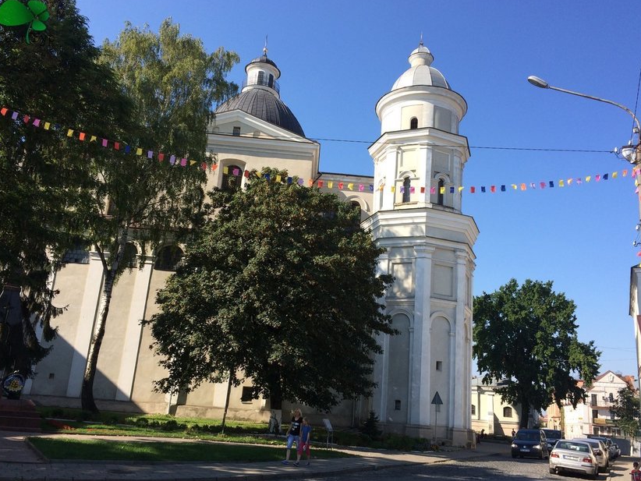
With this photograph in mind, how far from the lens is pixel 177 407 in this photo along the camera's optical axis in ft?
97.8

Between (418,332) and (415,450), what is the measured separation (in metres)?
6.38

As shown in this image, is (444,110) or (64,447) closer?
(64,447)

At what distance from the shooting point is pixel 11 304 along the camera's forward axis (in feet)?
74.0

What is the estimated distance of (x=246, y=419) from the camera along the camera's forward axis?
1153 inches

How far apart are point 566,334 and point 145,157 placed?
120 ft

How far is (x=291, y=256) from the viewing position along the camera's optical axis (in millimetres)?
20741

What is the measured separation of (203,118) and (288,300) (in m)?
10.1

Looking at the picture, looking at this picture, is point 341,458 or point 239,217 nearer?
point 341,458

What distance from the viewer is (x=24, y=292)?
2491cm

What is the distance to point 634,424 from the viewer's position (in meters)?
73.3

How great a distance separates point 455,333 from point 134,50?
20832 mm

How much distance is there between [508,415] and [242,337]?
54162 mm

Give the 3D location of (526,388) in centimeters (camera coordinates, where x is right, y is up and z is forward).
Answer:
(1646, -1182, 4447)

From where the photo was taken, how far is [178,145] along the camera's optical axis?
935 inches

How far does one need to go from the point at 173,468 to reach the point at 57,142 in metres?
9.06

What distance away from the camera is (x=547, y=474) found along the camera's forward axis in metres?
19.5

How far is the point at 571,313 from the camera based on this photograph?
45.9 m

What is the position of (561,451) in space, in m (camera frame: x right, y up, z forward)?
(8.38, -7.34, 19.30)

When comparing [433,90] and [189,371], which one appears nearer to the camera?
[189,371]

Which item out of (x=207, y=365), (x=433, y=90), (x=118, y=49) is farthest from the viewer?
(x=433, y=90)

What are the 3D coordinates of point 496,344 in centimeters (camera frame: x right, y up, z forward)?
(1452, -862, 4608)

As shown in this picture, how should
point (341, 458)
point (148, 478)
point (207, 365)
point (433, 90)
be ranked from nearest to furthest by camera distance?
point (148, 478) < point (341, 458) < point (207, 365) < point (433, 90)
